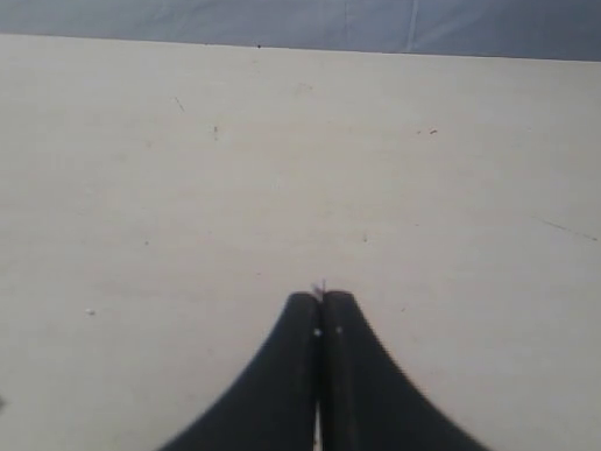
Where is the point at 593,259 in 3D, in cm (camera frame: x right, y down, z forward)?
(20.1, 2.3, 39.2)

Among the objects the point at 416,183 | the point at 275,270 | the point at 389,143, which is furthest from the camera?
the point at 389,143

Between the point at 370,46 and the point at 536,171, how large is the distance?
37.6 cm

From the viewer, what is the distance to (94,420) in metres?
0.297

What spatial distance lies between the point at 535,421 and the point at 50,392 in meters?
0.248

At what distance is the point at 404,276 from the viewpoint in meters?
0.375

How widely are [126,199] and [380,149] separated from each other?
21.0cm

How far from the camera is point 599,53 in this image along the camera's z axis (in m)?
0.760

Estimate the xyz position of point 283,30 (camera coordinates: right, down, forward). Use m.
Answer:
(-0.023, -0.264, 0.765)

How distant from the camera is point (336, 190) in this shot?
442mm

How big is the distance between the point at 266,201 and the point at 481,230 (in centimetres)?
15.9

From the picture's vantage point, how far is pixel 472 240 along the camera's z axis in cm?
40.3

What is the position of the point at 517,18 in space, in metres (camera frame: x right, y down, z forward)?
(0.287, -0.274, 0.735)

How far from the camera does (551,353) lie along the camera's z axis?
0.332 meters

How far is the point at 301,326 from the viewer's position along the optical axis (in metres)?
0.100

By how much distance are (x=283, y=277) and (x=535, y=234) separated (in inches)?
7.30

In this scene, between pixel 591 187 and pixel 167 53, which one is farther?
pixel 167 53

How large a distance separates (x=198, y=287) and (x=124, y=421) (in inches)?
3.60

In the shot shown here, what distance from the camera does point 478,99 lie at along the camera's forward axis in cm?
56.3

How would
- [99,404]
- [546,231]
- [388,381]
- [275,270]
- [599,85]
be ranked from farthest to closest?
1. [599,85]
2. [546,231]
3. [275,270]
4. [99,404]
5. [388,381]

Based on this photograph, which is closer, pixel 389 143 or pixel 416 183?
pixel 416 183

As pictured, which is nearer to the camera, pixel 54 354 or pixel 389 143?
pixel 54 354

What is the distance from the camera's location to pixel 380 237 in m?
0.403
